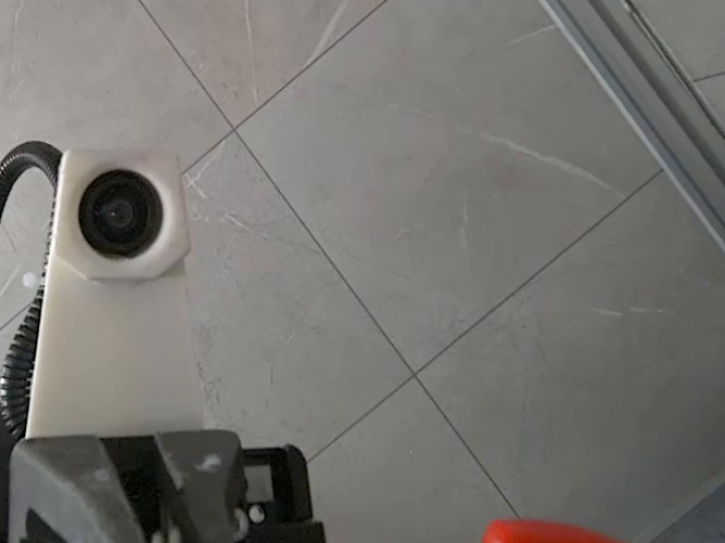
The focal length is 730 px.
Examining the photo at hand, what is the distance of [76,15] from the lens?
1.921 ft

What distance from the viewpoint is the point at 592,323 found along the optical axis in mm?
704

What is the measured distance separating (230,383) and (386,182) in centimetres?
21.2

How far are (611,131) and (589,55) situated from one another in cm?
6.4

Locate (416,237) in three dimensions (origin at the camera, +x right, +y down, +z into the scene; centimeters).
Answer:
(3.8, -2.7, 66.5)

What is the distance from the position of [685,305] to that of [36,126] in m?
0.576

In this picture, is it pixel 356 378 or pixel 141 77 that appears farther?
pixel 356 378

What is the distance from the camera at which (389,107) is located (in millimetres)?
654

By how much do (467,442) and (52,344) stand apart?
1.816 feet

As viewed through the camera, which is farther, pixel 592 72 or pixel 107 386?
pixel 592 72

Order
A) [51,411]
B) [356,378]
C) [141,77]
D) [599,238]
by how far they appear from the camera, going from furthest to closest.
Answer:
1. [599,238]
2. [356,378]
3. [141,77]
4. [51,411]

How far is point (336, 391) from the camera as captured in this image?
655 millimetres

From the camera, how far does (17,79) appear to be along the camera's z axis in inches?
22.65

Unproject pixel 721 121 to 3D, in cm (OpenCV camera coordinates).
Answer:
(27.1, -11.4, 68.1)

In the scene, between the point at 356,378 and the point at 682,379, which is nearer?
the point at 356,378

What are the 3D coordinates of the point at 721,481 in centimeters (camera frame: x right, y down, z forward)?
(27.7, 16.1, 70.7)

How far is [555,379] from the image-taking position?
699mm

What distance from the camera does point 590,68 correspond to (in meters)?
0.692

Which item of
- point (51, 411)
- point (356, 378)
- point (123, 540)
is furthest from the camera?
point (356, 378)

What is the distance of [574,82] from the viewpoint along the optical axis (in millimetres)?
691

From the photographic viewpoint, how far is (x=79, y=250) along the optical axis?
172 mm

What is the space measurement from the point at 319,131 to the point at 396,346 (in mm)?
187

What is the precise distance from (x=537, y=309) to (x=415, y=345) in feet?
0.356
